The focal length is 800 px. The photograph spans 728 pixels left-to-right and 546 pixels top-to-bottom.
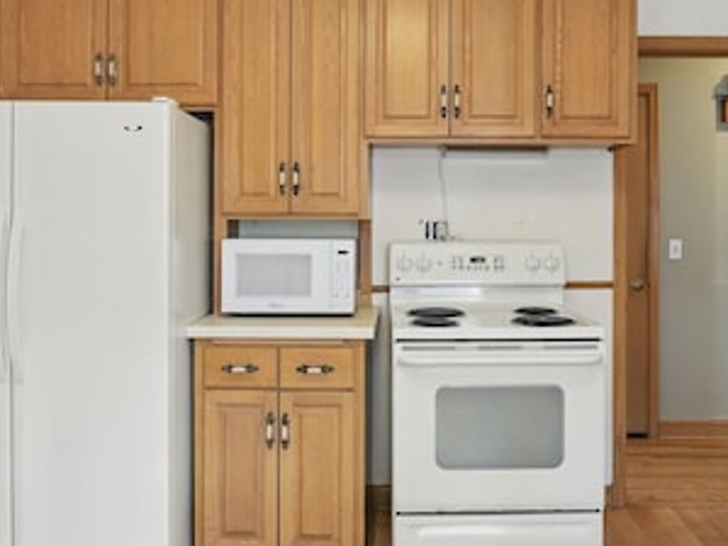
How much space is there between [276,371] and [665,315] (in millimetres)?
2680

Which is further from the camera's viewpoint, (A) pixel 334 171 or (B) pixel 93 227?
(A) pixel 334 171

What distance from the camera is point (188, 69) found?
310cm

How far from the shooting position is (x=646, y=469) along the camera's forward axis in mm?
4045

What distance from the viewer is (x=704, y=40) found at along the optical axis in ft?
11.1

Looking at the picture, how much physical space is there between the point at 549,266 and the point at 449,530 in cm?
115

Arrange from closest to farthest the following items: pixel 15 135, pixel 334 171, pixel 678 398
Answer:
pixel 15 135 → pixel 334 171 → pixel 678 398

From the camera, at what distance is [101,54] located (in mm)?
3111

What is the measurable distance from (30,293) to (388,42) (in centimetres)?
157

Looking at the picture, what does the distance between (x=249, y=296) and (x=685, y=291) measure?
2.76m

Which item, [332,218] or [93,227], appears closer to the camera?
[93,227]

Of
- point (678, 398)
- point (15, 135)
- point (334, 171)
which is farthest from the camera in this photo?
point (678, 398)

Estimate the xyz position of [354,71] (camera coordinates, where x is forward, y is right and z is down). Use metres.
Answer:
(3.07, -0.03, -0.78)

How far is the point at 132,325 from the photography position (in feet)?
8.80

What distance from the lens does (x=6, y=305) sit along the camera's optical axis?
8.54 ft

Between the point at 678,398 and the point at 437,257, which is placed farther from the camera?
the point at 678,398

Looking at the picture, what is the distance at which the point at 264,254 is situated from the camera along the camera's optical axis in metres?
3.08

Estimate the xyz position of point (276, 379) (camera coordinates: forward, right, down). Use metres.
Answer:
(2.90, -0.31, 0.37)

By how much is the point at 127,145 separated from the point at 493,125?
1.35 meters

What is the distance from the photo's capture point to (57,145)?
2617 mm

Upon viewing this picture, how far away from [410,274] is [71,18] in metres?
1.68

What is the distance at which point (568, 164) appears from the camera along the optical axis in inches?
136

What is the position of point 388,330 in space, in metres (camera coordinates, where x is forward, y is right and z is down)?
(3.36, 0.11, 0.23)
